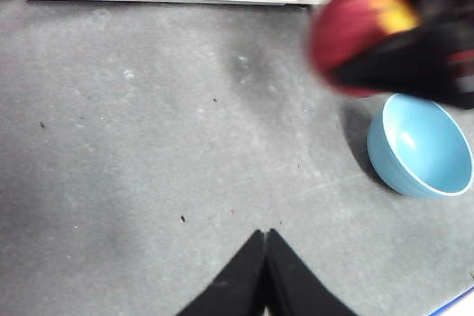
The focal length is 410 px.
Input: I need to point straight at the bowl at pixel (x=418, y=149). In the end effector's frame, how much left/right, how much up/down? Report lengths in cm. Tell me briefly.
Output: Move the gripper 17.9 cm right and 10.8 cm down.
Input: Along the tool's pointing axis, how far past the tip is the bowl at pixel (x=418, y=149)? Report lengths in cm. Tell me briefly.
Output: About 34.6 cm.
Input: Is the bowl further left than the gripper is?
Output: No
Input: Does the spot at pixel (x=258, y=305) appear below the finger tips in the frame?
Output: Yes.
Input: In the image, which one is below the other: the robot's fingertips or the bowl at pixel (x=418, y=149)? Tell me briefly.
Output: The robot's fingertips appear below the bowl at pixel (x=418, y=149) in the image.
